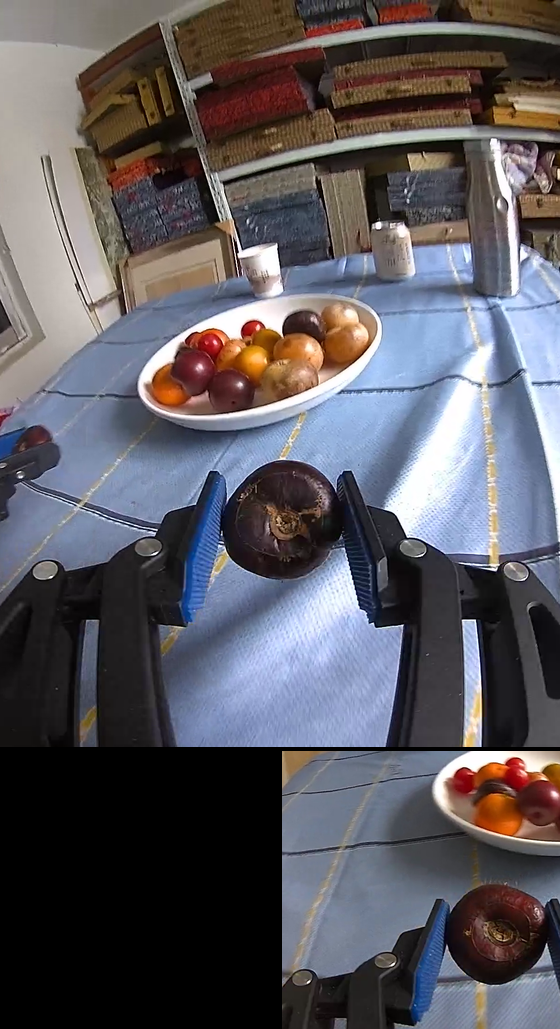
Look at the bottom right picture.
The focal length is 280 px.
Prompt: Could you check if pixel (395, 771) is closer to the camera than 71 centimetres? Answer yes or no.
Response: yes

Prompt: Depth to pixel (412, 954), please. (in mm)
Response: 91

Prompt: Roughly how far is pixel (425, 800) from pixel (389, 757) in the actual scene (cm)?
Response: 21.8

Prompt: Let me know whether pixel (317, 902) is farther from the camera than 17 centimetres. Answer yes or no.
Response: yes

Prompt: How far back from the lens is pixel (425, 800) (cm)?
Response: 35.9

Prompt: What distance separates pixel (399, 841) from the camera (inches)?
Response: 12.2

